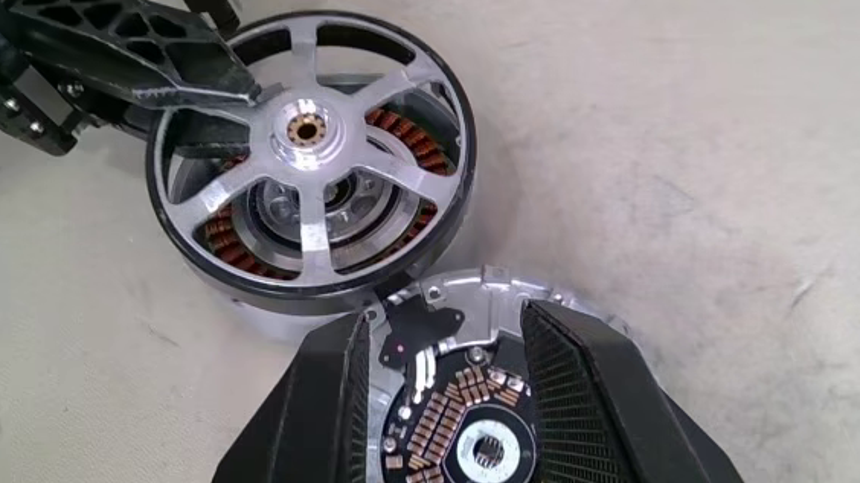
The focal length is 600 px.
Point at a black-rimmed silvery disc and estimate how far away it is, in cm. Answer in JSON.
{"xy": [320, 195], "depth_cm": 15.8}
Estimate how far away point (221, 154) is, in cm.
16.9
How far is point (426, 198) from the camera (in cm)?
16.2
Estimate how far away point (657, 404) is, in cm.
6.7
